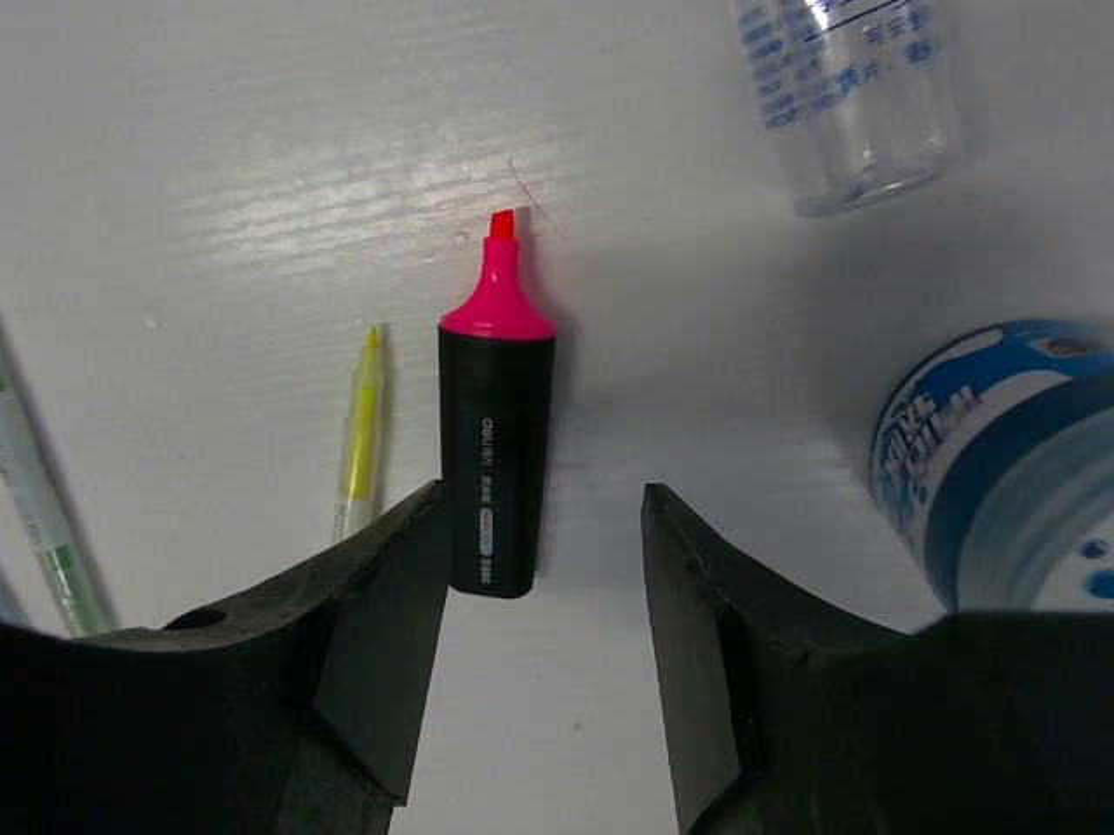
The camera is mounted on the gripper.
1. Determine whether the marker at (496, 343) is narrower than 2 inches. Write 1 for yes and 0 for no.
1
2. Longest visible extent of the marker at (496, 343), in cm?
9.8 centimeters.
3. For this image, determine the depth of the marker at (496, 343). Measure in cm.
15.4 centimeters.
